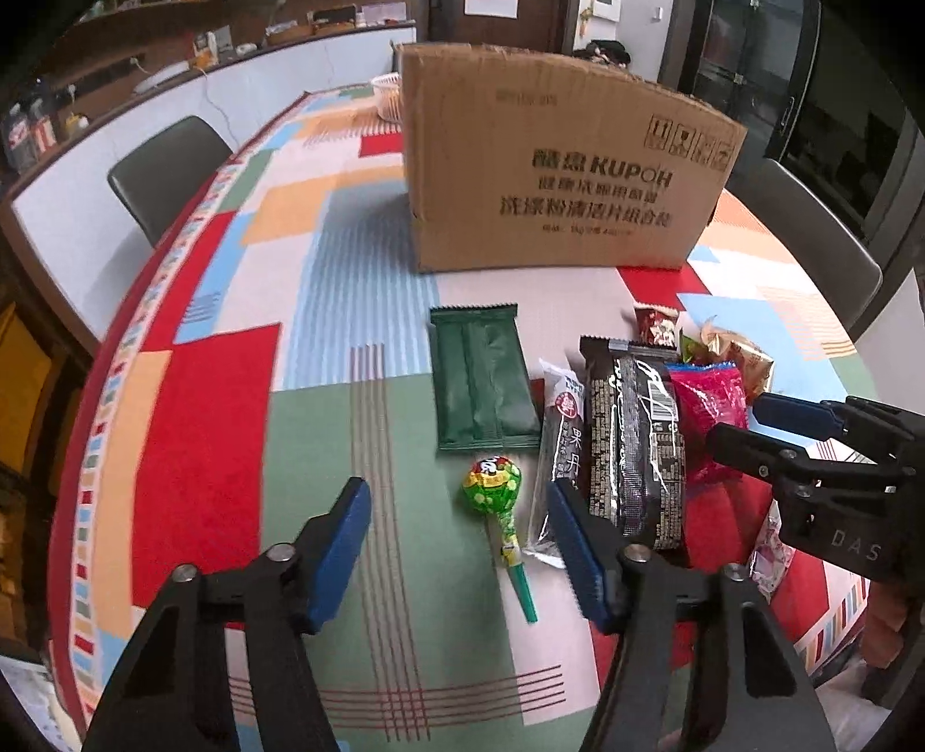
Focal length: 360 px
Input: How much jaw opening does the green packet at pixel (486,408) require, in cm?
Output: 4.9 centimeters
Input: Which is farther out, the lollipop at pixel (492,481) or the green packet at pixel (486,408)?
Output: The green packet
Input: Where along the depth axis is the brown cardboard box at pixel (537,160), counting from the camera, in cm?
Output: 16.7 centimeters
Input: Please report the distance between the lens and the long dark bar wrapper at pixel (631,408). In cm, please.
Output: 16.6 centimeters
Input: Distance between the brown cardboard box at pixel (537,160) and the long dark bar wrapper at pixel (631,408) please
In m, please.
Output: 0.146 meters
